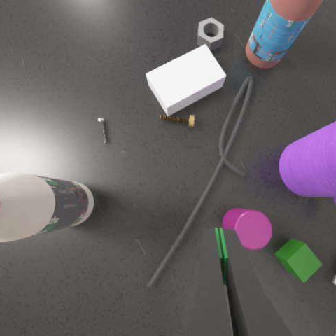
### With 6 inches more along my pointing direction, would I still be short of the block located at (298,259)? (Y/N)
N

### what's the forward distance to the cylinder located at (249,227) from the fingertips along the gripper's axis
~3.4 inches

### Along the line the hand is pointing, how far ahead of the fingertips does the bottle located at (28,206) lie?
~1.5 inches

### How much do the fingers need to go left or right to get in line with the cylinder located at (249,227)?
right by 1.5 inches

